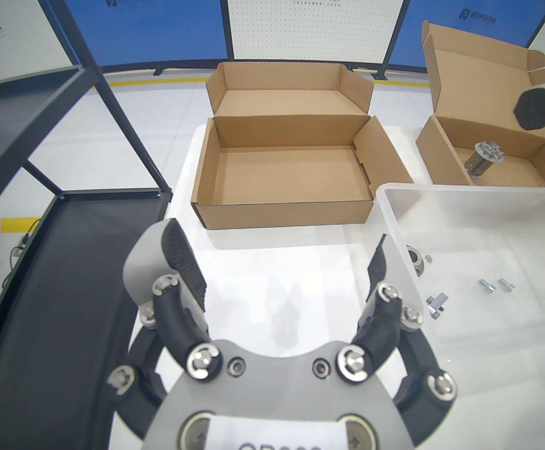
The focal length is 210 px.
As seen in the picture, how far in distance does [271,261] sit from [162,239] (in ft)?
0.725

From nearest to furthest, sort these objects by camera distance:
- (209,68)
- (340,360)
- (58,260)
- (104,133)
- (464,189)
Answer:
(340,360), (464,189), (58,260), (104,133), (209,68)

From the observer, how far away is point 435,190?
0.252m

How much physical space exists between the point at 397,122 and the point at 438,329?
1597mm

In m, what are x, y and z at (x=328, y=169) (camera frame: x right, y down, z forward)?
(0.118, -0.112, 0.401)

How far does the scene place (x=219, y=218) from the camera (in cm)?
29.3

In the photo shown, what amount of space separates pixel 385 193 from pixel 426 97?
2.062m

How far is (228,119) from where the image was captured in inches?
14.64

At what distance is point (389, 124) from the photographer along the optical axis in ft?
4.537

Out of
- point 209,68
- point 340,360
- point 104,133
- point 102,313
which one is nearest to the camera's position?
point 340,360

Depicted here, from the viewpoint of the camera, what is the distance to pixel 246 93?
488 mm

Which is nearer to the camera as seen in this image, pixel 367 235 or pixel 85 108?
pixel 367 235

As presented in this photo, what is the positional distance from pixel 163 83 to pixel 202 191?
6.415 feet

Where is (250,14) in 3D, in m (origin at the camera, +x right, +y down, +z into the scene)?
(-0.137, -1.498, 1.345)

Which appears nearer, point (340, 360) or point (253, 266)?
point (340, 360)

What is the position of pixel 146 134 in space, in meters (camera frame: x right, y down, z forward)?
(-0.804, -0.606, 1.300)

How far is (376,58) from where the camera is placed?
5.261 ft

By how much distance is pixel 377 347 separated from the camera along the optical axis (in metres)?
0.065

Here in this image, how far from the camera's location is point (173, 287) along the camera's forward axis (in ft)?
0.271

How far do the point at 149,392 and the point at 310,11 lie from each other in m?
2.061

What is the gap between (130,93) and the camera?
1.568m

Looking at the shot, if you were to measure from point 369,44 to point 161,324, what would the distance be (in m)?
2.237

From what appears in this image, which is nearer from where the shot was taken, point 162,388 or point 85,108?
point 162,388
